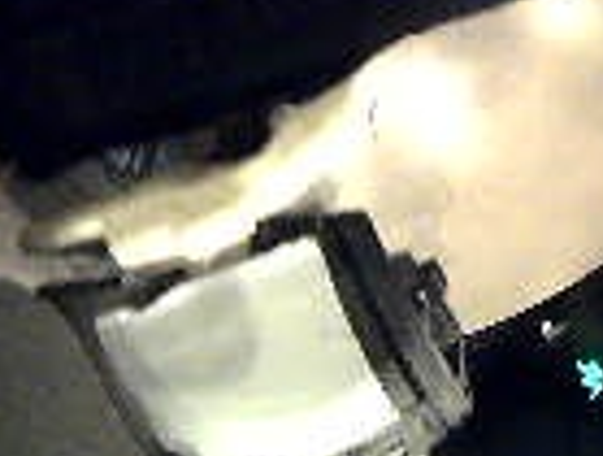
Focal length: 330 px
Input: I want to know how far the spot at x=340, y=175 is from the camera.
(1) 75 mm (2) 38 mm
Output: (1) 75 mm
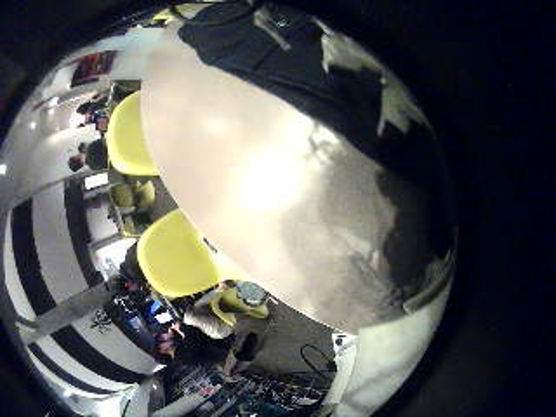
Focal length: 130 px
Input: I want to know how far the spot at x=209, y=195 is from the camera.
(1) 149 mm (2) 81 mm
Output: (1) 149 mm
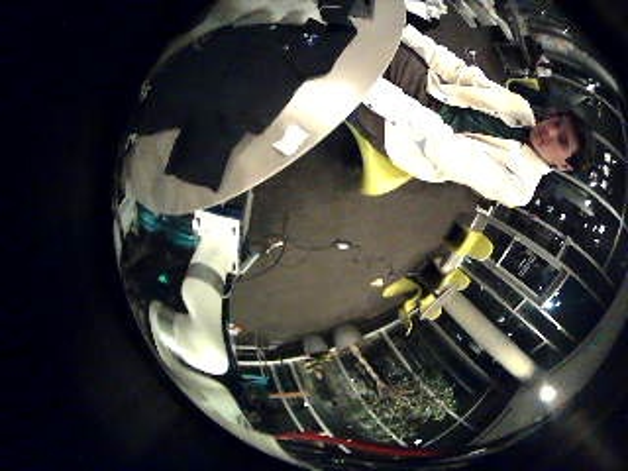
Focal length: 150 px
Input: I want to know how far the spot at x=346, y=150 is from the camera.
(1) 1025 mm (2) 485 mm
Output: (1) 1025 mm
